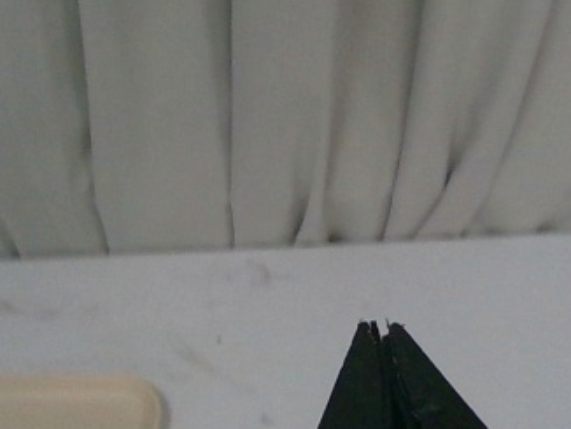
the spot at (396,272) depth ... 21.3 in
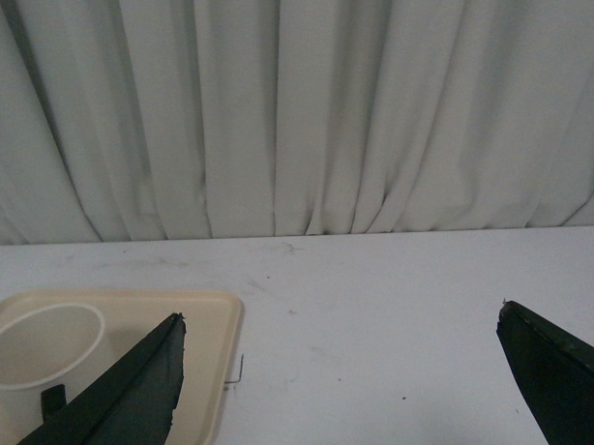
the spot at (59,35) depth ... 16.4 in
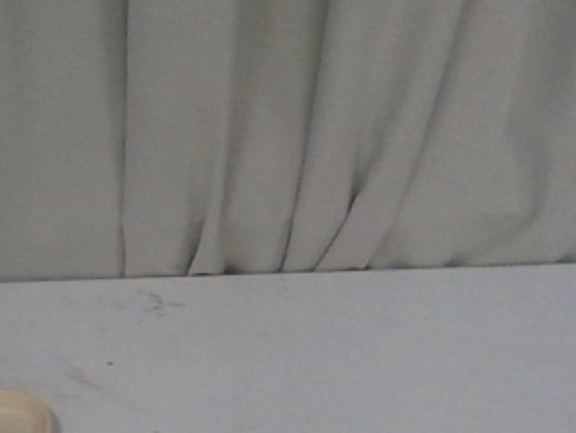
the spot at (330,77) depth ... 20.2 in
